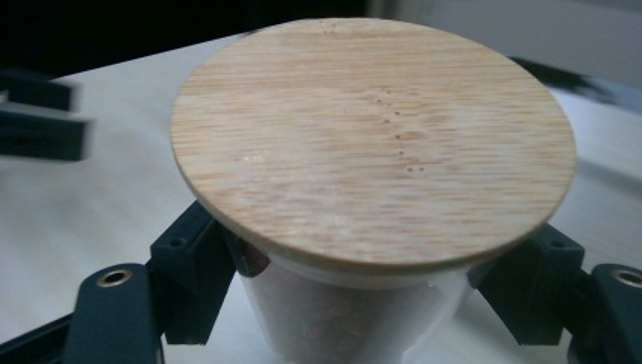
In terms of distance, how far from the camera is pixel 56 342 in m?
0.06

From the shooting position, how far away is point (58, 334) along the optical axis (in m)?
0.06

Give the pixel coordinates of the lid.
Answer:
[371, 137]
